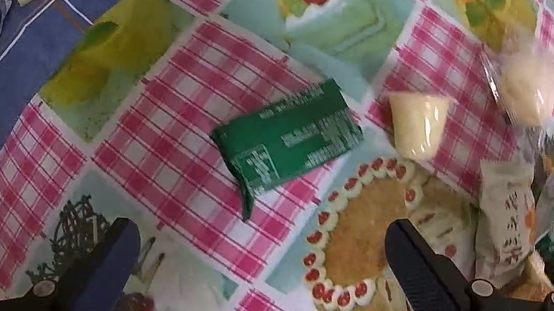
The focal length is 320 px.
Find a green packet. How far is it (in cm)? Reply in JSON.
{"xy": [271, 146], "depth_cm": 16.0}
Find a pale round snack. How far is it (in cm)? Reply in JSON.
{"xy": [527, 85], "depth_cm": 16.5}
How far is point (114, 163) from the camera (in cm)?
17.9
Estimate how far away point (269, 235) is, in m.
0.173
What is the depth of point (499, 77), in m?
0.180
